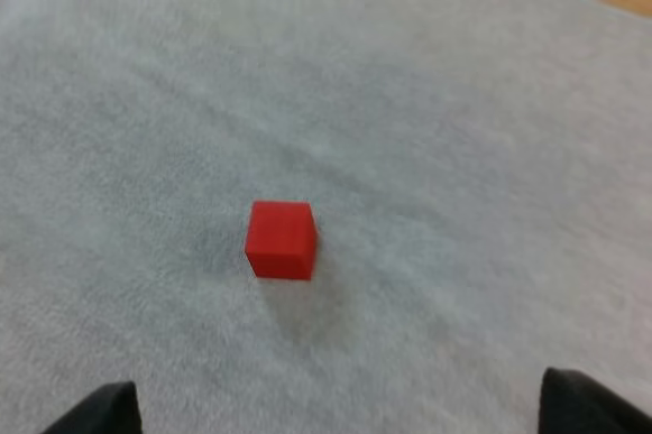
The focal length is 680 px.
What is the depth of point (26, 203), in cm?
54.1
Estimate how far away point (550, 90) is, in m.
0.52
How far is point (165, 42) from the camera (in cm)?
61.1
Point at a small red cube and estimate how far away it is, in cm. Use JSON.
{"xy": [282, 240], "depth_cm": 44.8}
